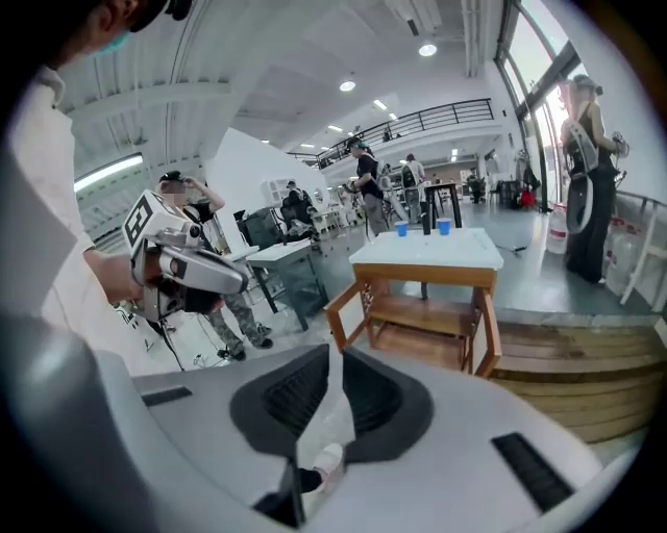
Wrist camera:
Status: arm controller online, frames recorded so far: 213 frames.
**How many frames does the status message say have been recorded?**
213 frames

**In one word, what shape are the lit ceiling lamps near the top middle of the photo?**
Round

**How much is the distance from the spot located at (425, 221) to the surface at (389, 308)? Tell me briefly.**
Around 51.1 cm, point to point.

**Determine whether the surface at (298, 222) or the surface at (414, 312) is closer to the camera. Tell me briefly.**
That's the surface at (414, 312).

**Checking: how far is the surface at (245, 284) from my camera right now? Tell me briefly.**
About 15.9 cm.

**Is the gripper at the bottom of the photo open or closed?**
The gripper looks closed, with its jaws together.

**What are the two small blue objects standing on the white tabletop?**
They are blue cups.

